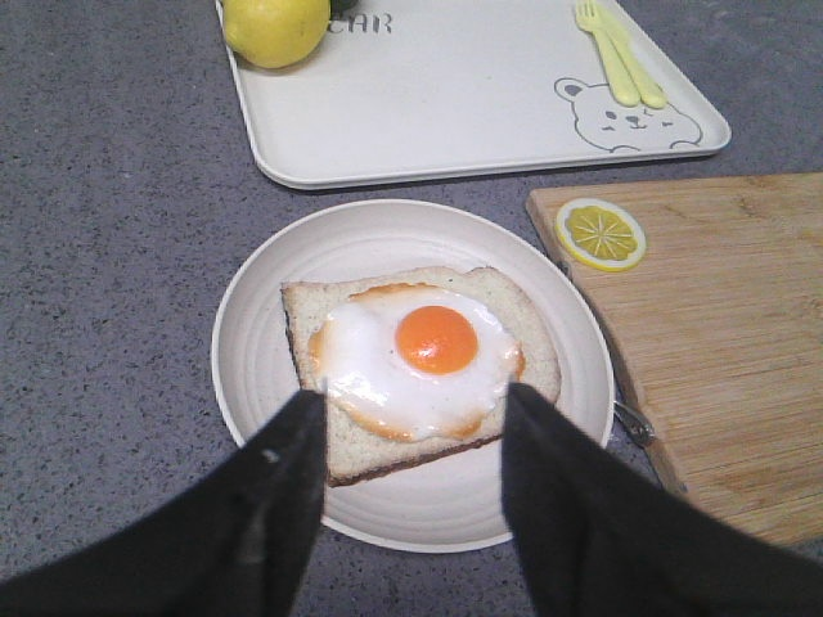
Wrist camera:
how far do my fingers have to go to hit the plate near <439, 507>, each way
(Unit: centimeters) Right: 1.4 cm, down: 12.5 cm and forward: 13.7 cm.
